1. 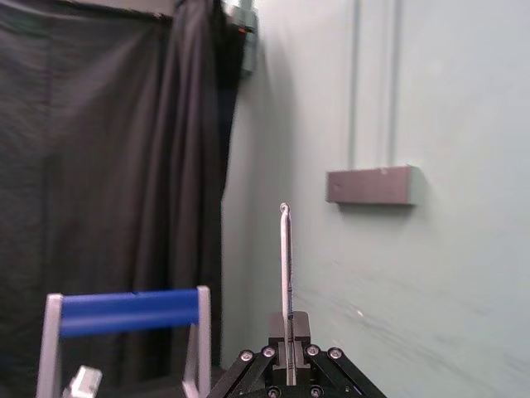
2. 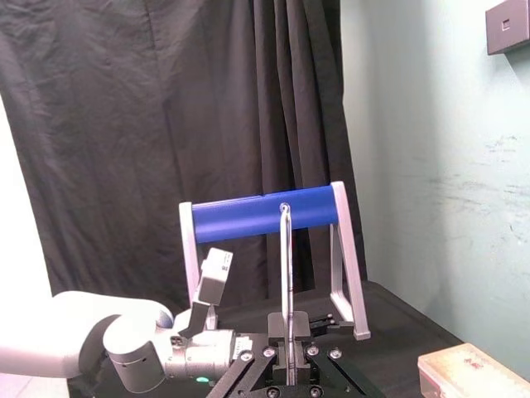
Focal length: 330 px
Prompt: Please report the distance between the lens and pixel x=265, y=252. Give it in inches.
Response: 46.1 inches.

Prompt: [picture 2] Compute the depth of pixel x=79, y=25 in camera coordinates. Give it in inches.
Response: 48.7 inches.

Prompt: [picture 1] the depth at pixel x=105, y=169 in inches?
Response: 48.2 inches.

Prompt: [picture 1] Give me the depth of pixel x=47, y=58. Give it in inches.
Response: 46.7 inches.

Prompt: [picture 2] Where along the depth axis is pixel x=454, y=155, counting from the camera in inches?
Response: 33.0 inches.

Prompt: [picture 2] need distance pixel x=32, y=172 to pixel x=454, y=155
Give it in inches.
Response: 61.3 inches.

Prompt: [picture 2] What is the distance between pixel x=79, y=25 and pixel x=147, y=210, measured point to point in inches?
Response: 29.5 inches.

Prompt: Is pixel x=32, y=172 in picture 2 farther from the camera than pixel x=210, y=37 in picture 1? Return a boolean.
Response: True

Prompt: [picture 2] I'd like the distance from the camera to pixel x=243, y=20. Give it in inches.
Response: 43.8 inches.

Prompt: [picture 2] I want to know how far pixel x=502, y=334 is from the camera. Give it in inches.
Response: 30.9 inches.

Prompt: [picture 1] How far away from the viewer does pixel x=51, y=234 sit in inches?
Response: 46.6 inches.

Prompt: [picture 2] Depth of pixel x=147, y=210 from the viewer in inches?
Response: 51.5 inches.

